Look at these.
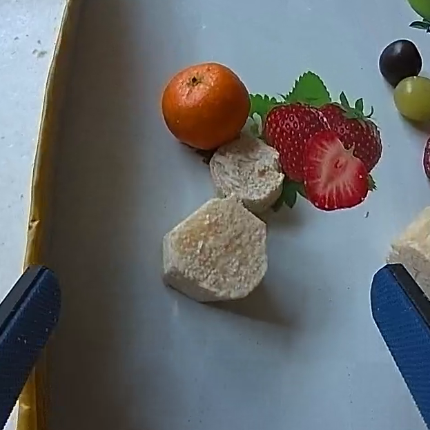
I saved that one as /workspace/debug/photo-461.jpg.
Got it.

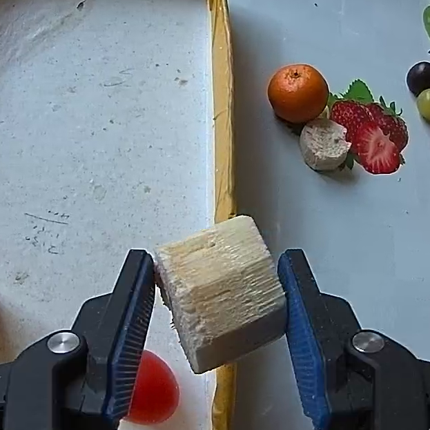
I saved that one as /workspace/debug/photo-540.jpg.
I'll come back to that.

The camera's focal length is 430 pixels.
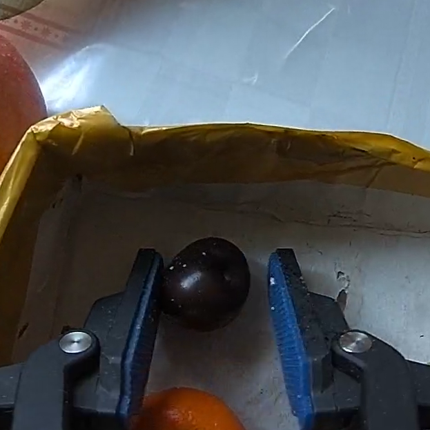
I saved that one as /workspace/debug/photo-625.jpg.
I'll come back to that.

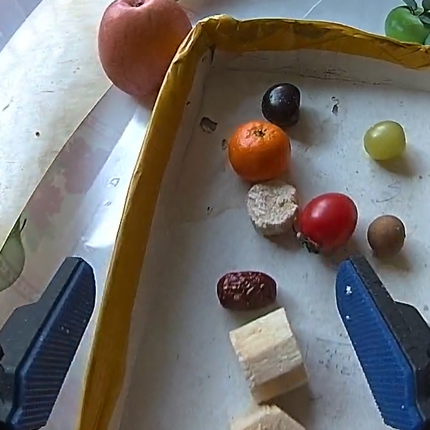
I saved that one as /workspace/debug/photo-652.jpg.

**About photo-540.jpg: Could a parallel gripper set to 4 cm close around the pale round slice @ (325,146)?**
Yes

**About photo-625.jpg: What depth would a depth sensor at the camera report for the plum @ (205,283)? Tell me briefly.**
Roughly 10.6 cm.

